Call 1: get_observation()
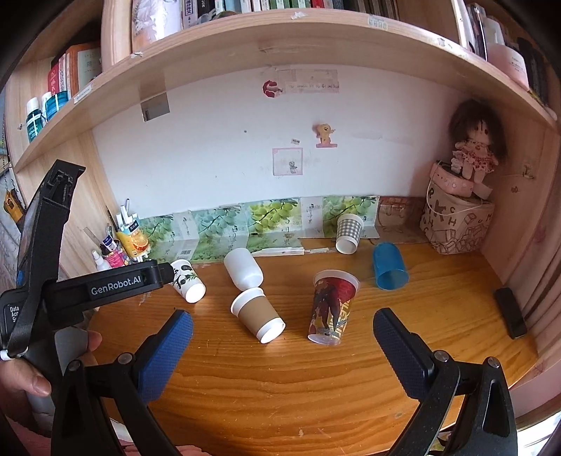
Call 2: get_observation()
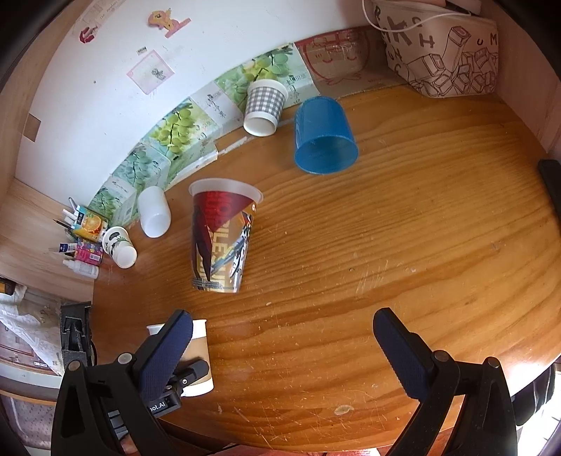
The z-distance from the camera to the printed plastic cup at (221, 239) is 20.9 centimeters.
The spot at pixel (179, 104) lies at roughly 31.4 centimeters from the camera.
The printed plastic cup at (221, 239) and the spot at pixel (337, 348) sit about 15.6 centimeters from each other.
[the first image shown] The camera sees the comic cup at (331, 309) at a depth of 33.1 centimeters.
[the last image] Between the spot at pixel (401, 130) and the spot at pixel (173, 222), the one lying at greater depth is the spot at pixel (173, 222).
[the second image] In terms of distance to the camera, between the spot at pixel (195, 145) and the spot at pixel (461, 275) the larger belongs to the spot at pixel (195, 145).
